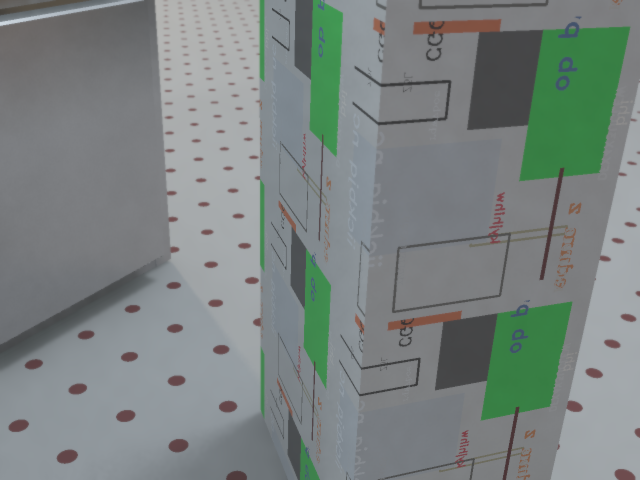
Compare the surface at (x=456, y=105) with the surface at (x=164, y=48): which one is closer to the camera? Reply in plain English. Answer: The surface at (x=456, y=105), I think.
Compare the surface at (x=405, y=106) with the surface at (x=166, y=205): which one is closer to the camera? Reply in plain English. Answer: The surface at (x=405, y=106), I think.
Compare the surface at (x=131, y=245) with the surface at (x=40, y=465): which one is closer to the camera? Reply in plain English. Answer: The surface at (x=40, y=465), I think.
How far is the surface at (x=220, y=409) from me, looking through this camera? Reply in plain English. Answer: The depth is 11.7in.
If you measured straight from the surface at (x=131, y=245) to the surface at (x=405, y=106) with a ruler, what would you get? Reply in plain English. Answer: Best guess: 9.2in.
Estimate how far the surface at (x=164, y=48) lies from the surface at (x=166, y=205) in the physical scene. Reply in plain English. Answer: I get 19.4in.
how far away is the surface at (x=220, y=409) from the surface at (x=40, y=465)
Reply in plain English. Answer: Straight line: 2.7in.
